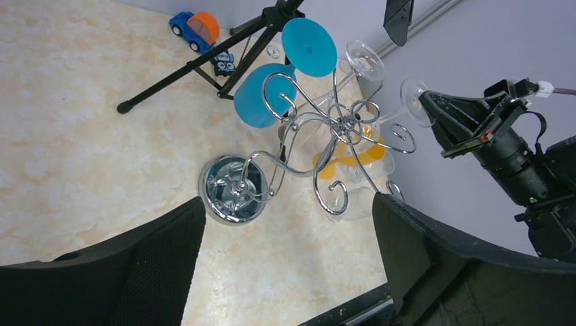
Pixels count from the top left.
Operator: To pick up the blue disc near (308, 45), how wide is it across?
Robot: Approximately 0.07 m
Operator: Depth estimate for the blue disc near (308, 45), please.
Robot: Approximately 0.34 m
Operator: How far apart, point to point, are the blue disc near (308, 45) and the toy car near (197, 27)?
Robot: Approximately 0.39 m
